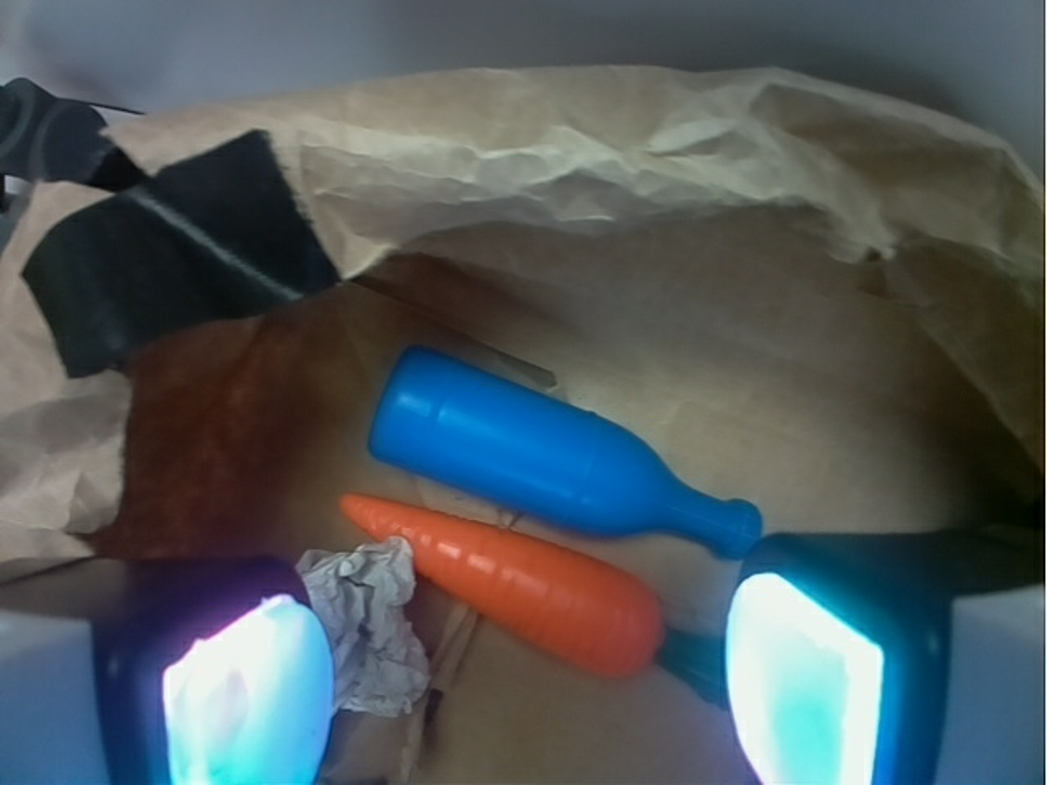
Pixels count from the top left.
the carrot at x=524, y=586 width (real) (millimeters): 26
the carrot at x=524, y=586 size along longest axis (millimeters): 96
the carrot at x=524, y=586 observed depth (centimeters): 14.6
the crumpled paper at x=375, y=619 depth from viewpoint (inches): 5.2
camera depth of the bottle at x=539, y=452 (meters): 0.140
